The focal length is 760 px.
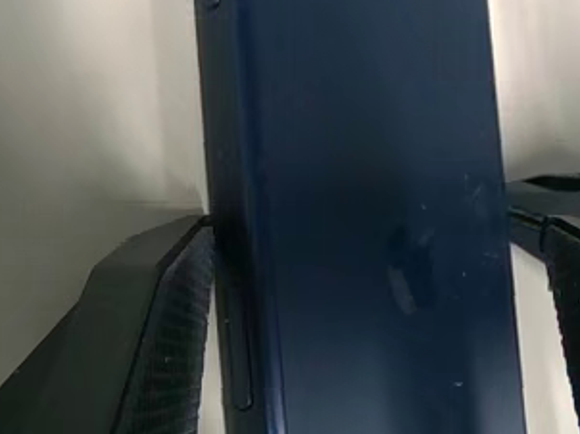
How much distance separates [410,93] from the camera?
0.13 metres

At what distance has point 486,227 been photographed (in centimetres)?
14.3

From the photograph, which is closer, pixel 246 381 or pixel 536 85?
pixel 246 381

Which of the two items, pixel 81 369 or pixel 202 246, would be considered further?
pixel 202 246

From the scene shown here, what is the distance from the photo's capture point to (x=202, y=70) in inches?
4.15

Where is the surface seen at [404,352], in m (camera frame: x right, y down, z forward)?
(0.018, 0.021, 0.121)

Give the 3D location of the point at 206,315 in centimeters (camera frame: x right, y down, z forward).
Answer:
(-1.1, 1.3, 9.9)

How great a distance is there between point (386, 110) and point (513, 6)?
3.18 inches

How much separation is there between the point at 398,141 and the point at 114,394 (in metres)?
0.08

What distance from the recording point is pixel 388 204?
0.12 m

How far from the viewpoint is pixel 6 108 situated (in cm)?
9.1

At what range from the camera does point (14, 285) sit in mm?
90

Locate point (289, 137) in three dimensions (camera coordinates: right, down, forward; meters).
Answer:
(0.000, -0.011, 0.107)

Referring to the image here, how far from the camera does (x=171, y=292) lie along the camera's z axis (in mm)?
85

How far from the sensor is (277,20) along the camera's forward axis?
0.11 m

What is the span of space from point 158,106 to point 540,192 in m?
0.10

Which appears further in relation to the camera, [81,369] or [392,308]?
[392,308]

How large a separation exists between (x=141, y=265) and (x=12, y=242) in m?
0.02

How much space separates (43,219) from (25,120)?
0.040 feet

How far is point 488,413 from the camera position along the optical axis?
0.455 feet

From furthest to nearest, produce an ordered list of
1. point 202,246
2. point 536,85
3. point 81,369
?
point 536,85, point 202,246, point 81,369

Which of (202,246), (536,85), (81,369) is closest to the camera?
(81,369)

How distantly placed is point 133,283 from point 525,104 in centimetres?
13.8
